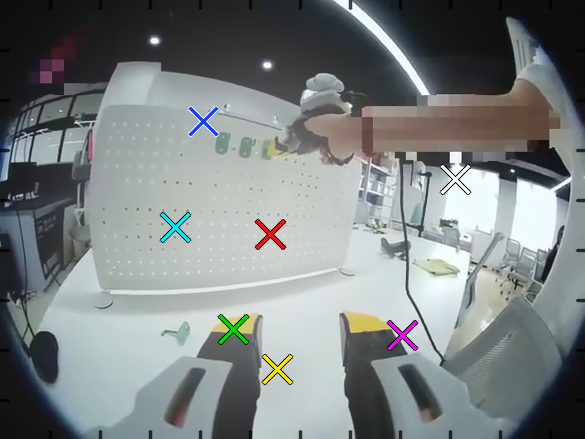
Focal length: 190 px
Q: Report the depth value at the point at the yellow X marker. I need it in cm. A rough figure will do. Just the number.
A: 22
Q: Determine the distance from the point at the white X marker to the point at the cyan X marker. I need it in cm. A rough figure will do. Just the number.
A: 608
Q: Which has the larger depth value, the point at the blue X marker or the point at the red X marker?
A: point at the red X marker
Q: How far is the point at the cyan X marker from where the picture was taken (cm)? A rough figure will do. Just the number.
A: 32
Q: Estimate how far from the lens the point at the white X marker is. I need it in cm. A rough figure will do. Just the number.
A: 399
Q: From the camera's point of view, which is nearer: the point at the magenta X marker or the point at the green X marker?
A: point at the green X marker
